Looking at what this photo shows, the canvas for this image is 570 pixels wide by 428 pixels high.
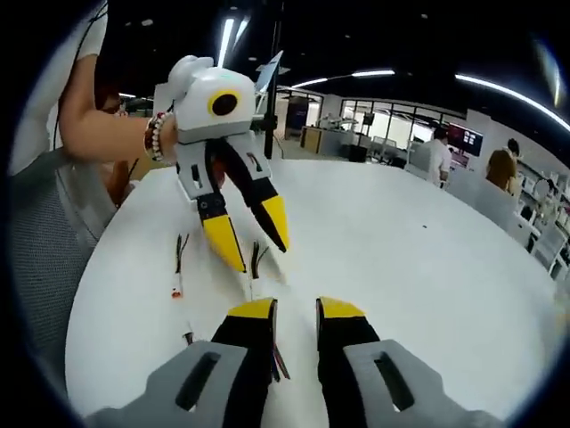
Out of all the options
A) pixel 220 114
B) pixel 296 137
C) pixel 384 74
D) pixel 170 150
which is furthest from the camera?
pixel 296 137

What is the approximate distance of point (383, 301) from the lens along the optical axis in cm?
16.9

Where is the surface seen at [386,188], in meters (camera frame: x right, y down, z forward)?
(0.291, -0.088, 0.528)

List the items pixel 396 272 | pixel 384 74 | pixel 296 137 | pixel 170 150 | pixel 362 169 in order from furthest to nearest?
pixel 296 137 → pixel 384 74 → pixel 362 169 → pixel 396 272 → pixel 170 150

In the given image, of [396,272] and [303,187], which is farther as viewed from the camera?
[303,187]

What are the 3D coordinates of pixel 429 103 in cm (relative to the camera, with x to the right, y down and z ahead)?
(399.0, -328.1, 361.1)

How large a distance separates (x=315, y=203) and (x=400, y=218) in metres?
0.185

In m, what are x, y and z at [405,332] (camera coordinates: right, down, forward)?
(0.111, 0.112, 0.134)

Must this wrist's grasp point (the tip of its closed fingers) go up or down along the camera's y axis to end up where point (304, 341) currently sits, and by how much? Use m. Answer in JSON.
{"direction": "down", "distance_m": 0.046}

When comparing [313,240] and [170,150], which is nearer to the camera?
[170,150]

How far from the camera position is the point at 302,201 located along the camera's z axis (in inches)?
14.27

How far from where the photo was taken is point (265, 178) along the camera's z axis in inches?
6.93

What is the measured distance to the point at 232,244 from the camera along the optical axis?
14.3 cm

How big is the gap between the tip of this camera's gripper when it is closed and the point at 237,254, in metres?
0.062

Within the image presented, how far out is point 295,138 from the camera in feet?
18.176

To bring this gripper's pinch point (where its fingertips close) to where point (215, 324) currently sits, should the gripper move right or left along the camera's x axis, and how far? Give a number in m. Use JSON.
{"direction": "left", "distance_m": 0.076}

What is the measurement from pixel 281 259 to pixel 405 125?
6.145 m

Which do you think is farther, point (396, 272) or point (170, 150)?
point (396, 272)

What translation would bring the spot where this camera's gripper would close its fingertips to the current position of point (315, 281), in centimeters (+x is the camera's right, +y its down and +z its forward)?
(1.4, 1.3, 6.4)

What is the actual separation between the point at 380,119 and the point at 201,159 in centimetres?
639.5

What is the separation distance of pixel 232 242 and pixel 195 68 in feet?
0.534

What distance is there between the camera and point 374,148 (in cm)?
472.8

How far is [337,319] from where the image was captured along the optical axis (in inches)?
3.42

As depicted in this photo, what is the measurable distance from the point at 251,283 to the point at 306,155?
463.7 centimetres

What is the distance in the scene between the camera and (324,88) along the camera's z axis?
522.7 centimetres

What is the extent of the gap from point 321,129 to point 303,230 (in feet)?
16.214

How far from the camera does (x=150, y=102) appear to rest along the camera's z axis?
3.842 metres
